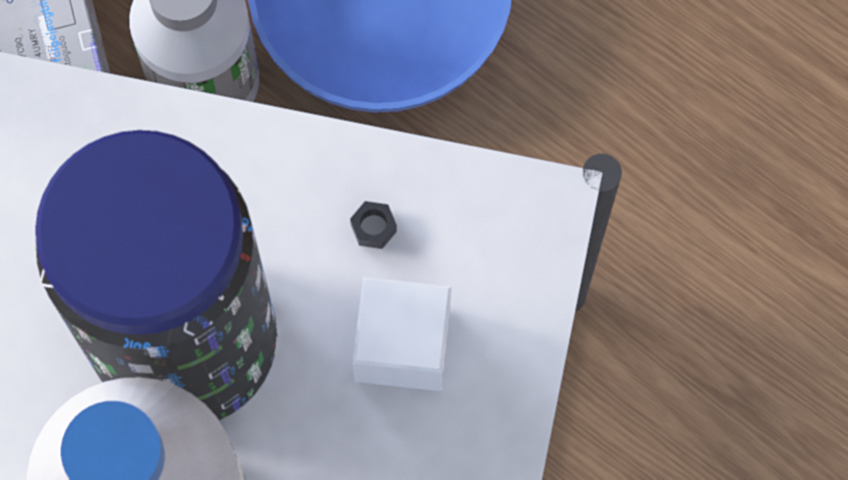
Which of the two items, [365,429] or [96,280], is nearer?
[96,280]

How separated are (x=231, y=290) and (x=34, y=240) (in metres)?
0.172

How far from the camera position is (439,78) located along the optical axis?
3.442ft

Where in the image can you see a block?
(401,334)

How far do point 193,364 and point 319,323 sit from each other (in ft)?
0.372

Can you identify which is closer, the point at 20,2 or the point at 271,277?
the point at 271,277

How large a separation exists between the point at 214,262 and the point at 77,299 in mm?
44

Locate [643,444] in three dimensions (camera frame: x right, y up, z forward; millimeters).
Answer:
(103, -96, 1013)

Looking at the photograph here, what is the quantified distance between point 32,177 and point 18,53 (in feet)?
0.507

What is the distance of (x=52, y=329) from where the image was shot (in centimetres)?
83.4

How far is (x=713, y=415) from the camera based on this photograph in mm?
1017

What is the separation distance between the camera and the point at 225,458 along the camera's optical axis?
696 millimetres

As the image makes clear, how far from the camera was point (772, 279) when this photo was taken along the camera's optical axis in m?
1.036

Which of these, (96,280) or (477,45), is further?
(477,45)

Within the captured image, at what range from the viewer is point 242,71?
1.014 metres

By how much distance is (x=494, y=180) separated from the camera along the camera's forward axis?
85.1 cm

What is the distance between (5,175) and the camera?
0.851m

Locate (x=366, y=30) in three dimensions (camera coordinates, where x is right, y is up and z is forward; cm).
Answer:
(-2.8, 10.3, 106.7)
